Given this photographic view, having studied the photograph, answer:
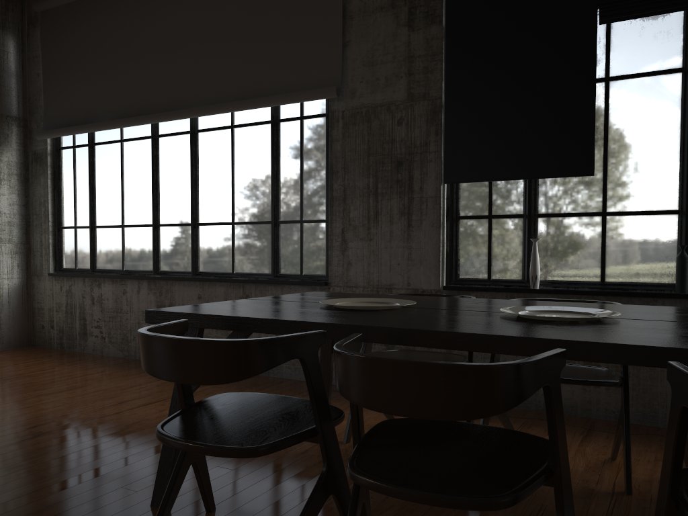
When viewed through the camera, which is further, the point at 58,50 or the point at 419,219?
the point at 58,50

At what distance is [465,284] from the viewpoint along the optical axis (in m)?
5.17

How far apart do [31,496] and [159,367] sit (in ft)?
5.10

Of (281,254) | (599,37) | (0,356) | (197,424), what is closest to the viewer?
(197,424)

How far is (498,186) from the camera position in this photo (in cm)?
504

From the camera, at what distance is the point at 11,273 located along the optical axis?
25.6 feet

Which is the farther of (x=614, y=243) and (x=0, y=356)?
(x=0, y=356)

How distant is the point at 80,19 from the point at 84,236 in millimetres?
2669

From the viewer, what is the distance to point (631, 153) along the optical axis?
4.54 m

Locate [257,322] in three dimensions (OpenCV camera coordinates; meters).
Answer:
(-0.39, 0.20, 2.67)

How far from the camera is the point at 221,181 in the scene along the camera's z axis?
651 centimetres

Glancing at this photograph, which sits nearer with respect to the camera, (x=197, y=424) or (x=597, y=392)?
(x=197, y=424)

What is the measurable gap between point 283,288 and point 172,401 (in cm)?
306

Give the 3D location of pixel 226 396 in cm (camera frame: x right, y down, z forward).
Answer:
(-57, 57, 287)

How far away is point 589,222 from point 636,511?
240 centimetres

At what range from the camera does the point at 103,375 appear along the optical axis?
621 cm

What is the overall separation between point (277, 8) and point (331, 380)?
12.5 feet

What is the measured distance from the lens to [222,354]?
2097mm

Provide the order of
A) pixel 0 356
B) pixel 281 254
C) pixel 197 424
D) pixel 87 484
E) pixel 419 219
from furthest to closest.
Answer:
pixel 0 356
pixel 281 254
pixel 419 219
pixel 87 484
pixel 197 424

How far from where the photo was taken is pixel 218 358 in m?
2.10

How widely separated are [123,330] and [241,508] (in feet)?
15.6

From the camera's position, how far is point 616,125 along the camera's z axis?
15.0 ft

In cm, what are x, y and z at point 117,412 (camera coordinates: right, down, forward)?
(-181, 109, 477)
